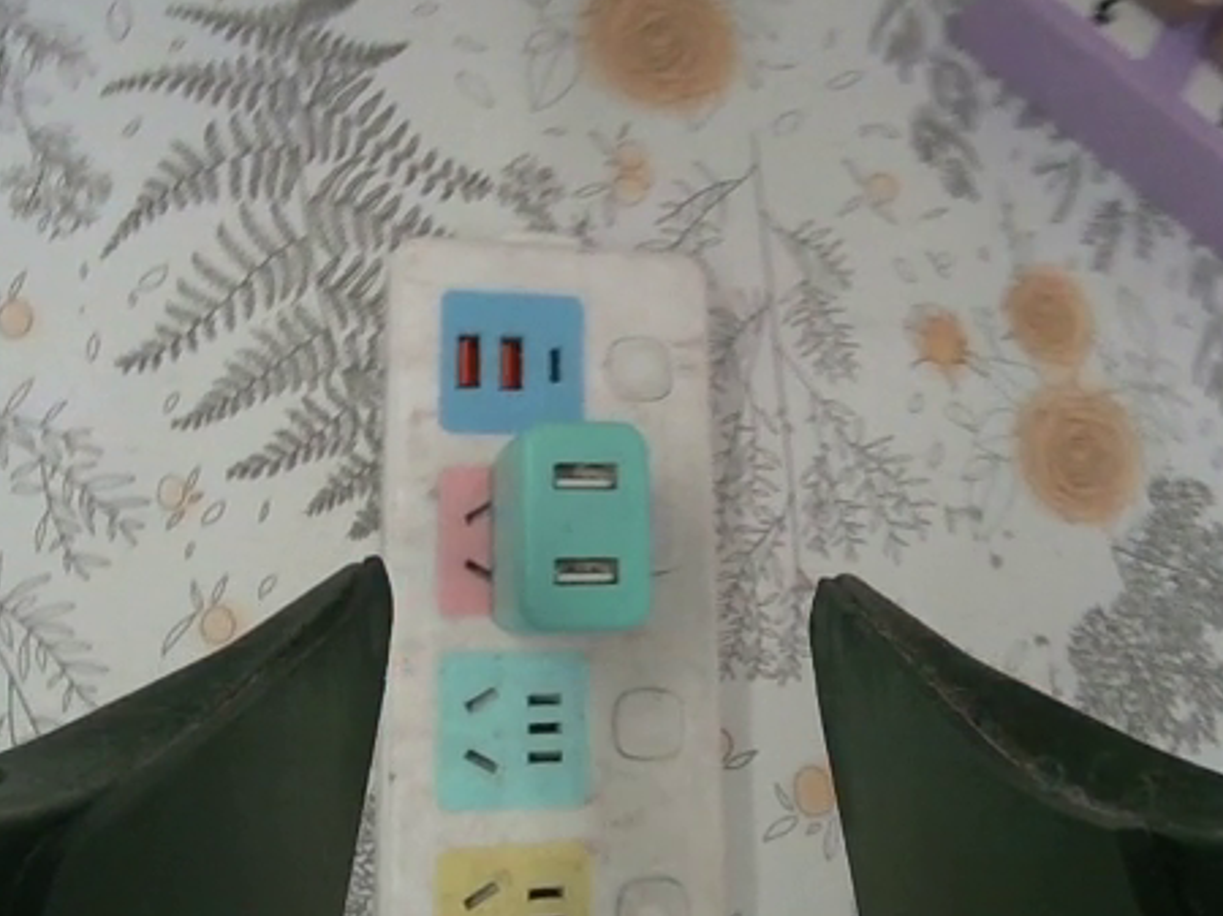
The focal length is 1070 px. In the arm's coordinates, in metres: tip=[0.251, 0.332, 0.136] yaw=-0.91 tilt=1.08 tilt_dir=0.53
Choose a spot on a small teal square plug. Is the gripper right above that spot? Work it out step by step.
Small teal square plug: pixel (572, 525)
Where the gripper would land: (538, 614)
Gap right in the image ≈ 0.006 m
Gap up in the image ≈ 0.017 m
Image right, in the arm's axes = (cos(yaw), sin(yaw)) = (cos(-0.91), sin(-0.91)) = (0.614, -0.790)
Image up, in the arm's axes = (-sin(yaw), cos(yaw)) = (0.790, 0.614)
Move = gap right · image right + gap up · image up = 0.006 · (0.614, -0.790) + 0.017 · (0.790, 0.614) = (0.017, 0.006) m
Goal = tip + move = (0.251, 0.332) + (0.017, 0.006) = (0.268, 0.338) m
Length of the move = √(0.017² + 0.006²) = 0.018 m
Lined up (within 0.02 m)? 0.018 < 0.02, so yes
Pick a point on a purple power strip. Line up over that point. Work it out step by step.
Purple power strip: pixel (1150, 82)
Where the gripper would land: (538, 614)
Gap right in the image ≈ 0.184 m
Gap up in the image ≈ 0.158 m
Image right, in the arm's axes = (cos(yaw), sin(yaw)) = (cos(-0.91), sin(-0.91)) = (0.614, -0.790)
Image up, in the arm's axes = (-sin(yaw), cos(yaw)) = (0.790, 0.614)
Move = gap right · image right + gap up · image up = 0.184 · (0.614, -0.790) + 0.158 · (0.790, 0.614) = (0.238, -0.048) m
Goal = tip + move = (0.251, 0.332) + (0.238, -0.048) = (0.489, 0.284) m
Length of the move = √(0.238² + (-0.048)²) = 0.243 m
Lined up already (within 0.02 m)? 0.243 ≥ 0.02, so no
